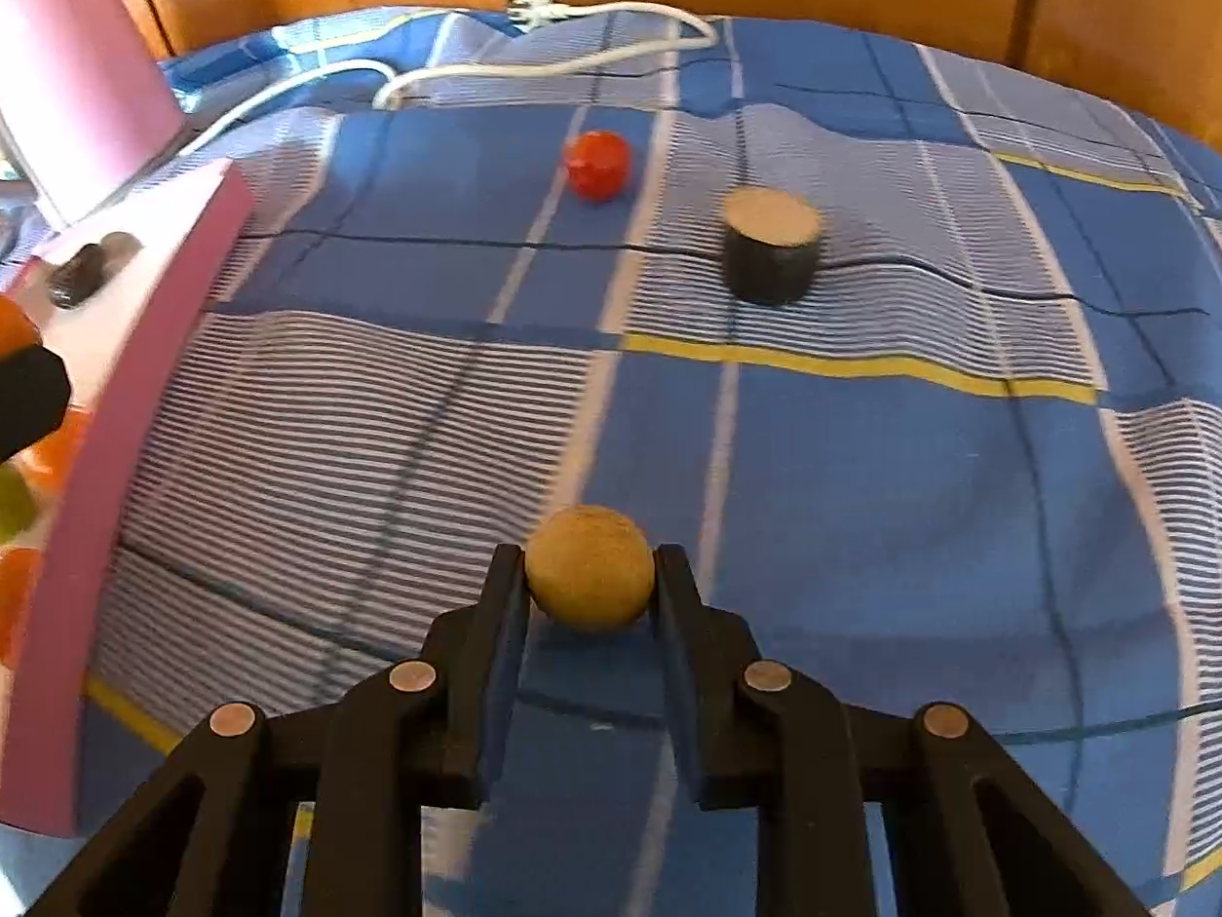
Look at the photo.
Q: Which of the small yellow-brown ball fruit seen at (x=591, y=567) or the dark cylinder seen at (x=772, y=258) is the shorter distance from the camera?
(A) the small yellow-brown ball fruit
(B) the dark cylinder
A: A
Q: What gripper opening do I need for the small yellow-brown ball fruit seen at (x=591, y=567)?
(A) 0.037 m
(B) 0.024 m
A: B
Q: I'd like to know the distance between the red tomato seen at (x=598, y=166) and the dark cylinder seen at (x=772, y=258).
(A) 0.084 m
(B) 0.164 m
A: A
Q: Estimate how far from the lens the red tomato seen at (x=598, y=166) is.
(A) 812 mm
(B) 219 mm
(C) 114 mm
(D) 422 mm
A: B
